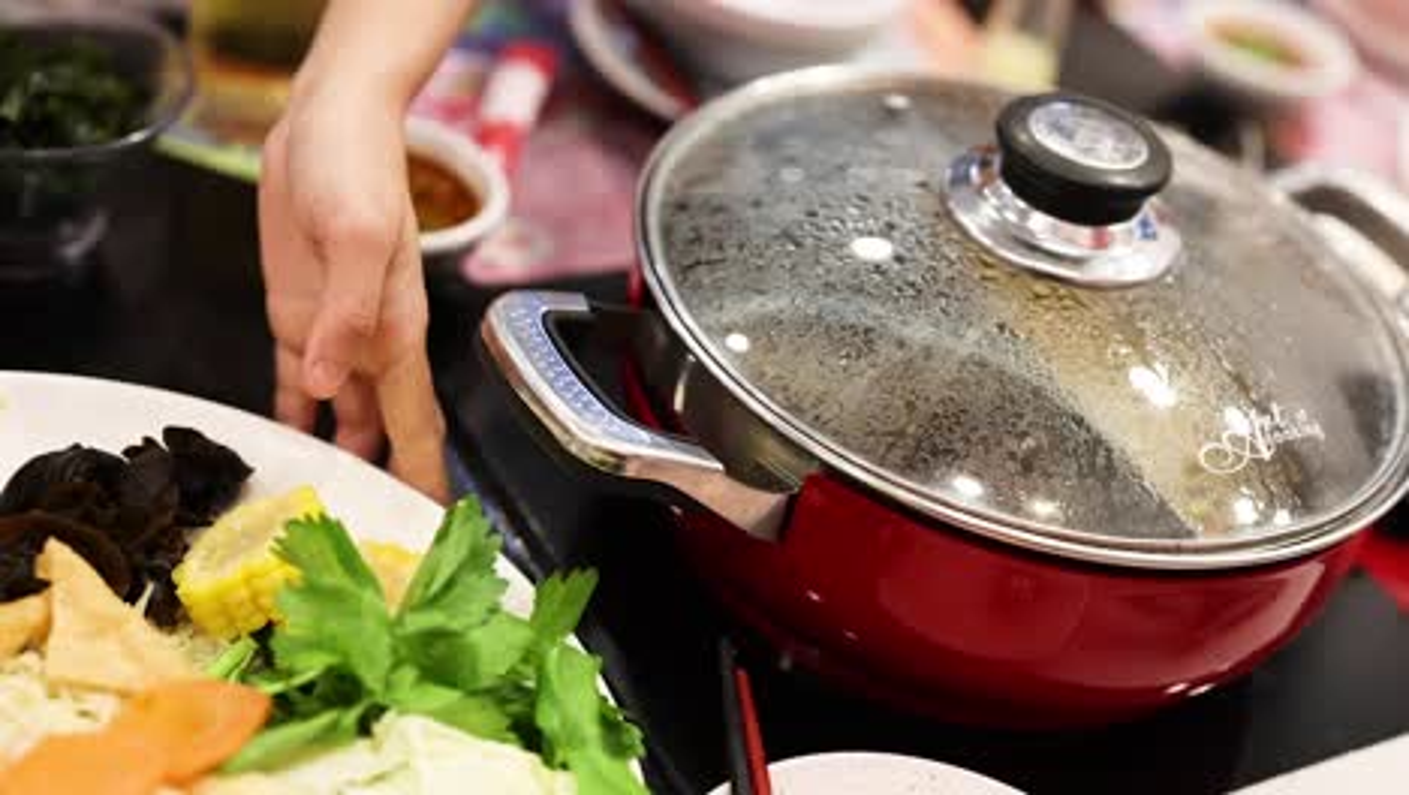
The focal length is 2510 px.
What is the Euclidean distance between the white ceramic bowl at 471,176 and the corn on the cob at 242,564? Measure in meters. Leave out the unit. 0.32
Range to the white ceramic bowl at 471,176? Measure in meters. Leave out the unit. 1.12
In three-dimensional space, how far apart are the yellow food slice at 100,630 and the orange food piece at 194,724? Measure in meters. Leave out the unit. 0.07
Estimate the camera's range to the corn on the cob at 242,564. Measure in meters. Leave out the unit. 0.85
The yellow food slice at 100,630 — depth? Measure in meters. Leave out the unit. 0.82
